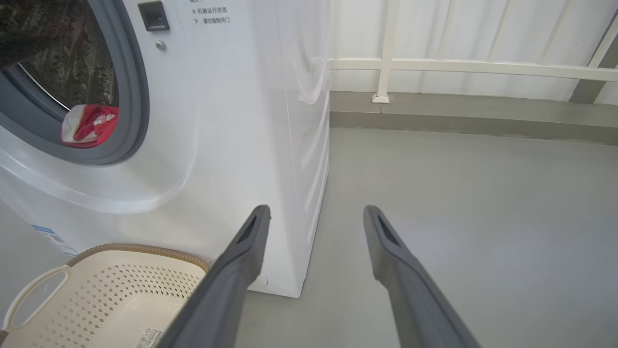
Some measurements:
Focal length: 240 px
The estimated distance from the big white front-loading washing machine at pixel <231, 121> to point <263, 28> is 8.4 cm.
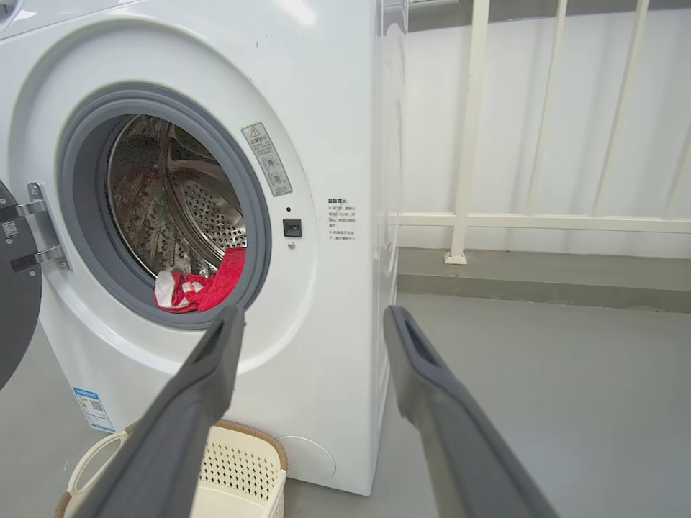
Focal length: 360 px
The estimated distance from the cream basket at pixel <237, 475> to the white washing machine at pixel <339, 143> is 55.5 cm.
